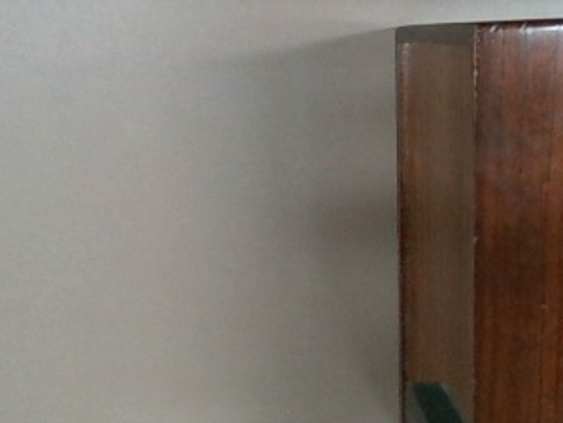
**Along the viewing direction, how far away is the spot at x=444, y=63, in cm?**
Around 44.3 centimetres.

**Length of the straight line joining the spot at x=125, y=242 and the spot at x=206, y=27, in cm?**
The distance is about 19.1 centimetres.

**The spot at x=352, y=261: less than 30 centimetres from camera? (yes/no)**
no

